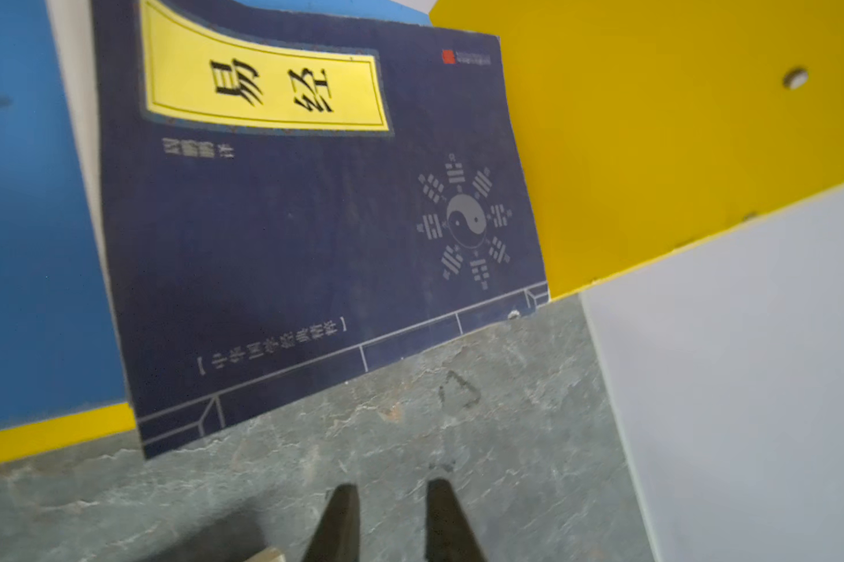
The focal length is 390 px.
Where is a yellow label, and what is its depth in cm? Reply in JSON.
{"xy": [218, 79], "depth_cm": 13.2}
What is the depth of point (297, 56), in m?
0.151
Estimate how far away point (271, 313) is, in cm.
12.6
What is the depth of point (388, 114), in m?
0.170
